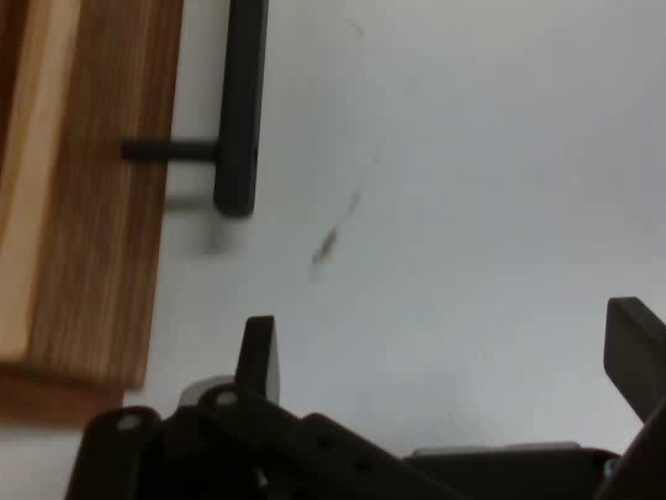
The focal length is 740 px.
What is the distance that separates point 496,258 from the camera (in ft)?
1.097

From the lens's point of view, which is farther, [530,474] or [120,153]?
[120,153]

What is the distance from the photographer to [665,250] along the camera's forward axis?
1.071 feet

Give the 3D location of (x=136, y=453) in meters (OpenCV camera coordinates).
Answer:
(-0.031, 0.032, 0.118)

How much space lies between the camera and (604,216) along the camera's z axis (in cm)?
33.4

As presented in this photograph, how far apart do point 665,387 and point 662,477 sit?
0.183 feet

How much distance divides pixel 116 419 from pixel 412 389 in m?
0.209

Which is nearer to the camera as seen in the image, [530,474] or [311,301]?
[530,474]

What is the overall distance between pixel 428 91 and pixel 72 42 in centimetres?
16.9

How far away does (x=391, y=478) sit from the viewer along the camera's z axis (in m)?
0.105

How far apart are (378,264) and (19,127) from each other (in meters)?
0.162

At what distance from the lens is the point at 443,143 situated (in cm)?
35.4

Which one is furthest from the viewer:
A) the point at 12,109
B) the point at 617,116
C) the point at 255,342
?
the point at 617,116

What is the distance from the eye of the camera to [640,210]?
0.333 meters

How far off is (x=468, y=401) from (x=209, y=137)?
177 millimetres

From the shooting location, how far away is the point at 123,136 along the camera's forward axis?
0.308 m

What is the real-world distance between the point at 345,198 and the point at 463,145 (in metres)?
0.060

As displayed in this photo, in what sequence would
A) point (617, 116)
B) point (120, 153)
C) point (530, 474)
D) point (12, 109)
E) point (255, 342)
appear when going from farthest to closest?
point (617, 116) > point (120, 153) > point (12, 109) > point (255, 342) > point (530, 474)

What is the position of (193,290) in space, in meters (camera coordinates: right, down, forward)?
(-0.065, 0.019, 0.347)

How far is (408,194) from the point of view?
0.348 m

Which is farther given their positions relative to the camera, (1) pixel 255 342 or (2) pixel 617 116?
(2) pixel 617 116

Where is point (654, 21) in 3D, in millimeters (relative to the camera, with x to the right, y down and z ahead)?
(152, -108, 358)

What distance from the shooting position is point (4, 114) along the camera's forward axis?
9.75 inches
